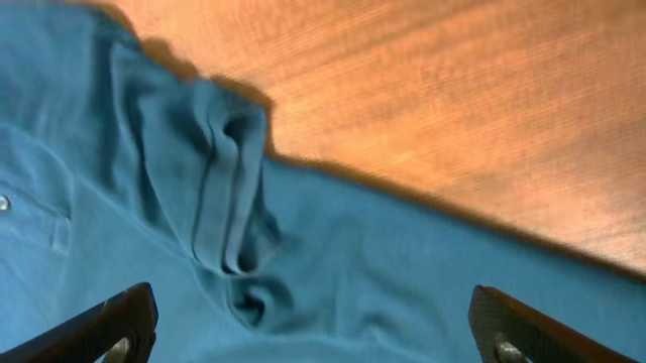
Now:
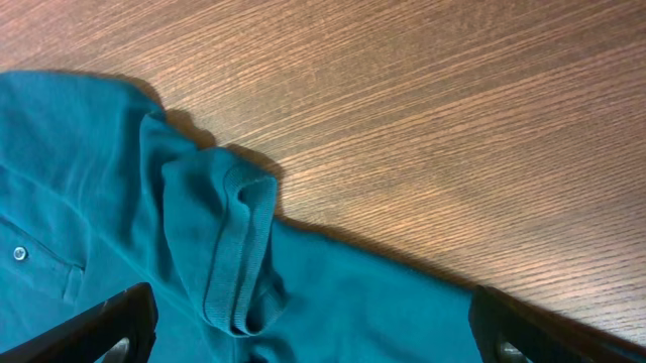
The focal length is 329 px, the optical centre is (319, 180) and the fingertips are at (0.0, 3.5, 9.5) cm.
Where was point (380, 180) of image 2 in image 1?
[379, 110]
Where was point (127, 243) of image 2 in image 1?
[109, 185]
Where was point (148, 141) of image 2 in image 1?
[122, 73]
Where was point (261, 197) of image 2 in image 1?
[249, 131]
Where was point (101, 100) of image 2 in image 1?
[65, 27]
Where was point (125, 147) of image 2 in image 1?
[97, 81]
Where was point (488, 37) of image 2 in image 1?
out of view
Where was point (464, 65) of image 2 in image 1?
out of view
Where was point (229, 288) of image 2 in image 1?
[219, 229]
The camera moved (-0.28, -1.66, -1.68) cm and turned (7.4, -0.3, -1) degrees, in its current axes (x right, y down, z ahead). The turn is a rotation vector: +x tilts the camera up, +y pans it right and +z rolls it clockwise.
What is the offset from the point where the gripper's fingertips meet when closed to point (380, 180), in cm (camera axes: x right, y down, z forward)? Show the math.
In image 1: (379, 110)
Lens distortion: small
Without the rotation = (379, 110) rotated by (-7.4, 0.3, 1) degrees = (380, 154)
Parallax in y = 154 - 180 = -26 px
Pixels from centre = 154 - 180 = -26 px
Depth = (focal length * move down - pixels from centre * move ahead) / parallax = (329 * (-1.66) - (-26) * (-1.68)) / (-26) = (-546.14 - 43.68) / (-26) = -589.82 / (-26) = 22.7 cm
Right of the camera = (x - centre x) * depth / focal length = (380 - 319) * 22.7 / 329 = 4.2 cm
Down from the camera = (y - centre y) * depth / focal length = (180 - 180) * 22.7 / 329 = 0.0 cm
Offset = (right, down, depth) - fingertips = (4.2, 0.0, 22.7) - (0.0, 3.5, 9.5) = (4.2, -3.5, 13.2) cm
Between the fingers? no
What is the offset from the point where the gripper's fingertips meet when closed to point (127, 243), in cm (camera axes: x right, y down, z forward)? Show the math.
In image 1: (109, 185)
Lens distortion: small
Without the rotation = (109, 185) rotated by (-7.4, 0.3, 1) degrees = (109, 224)
Parallax in y = 224 - 243 = -19 px
Pixels from centre = 224 - 180 = 44 px
Depth = (focal length * move down - pixels from centre * move ahead) / parallax = (329 * (-1.66) - 44 * (-1.68)) / (-19) = (-546.14 - (-73.92)) / (-19) = -472.22 / (-19) = 24.9 cm
Right of the camera: about -14.8 cm
Down from the camera: about 4.8 cm
Offset = (right, down, depth) - fingertips = (-14.8, 4.8, 24.9) - (0.0, 3.5, 9.5) = (-14.8, 1.3, 15.4) cm
Between the fingers? no
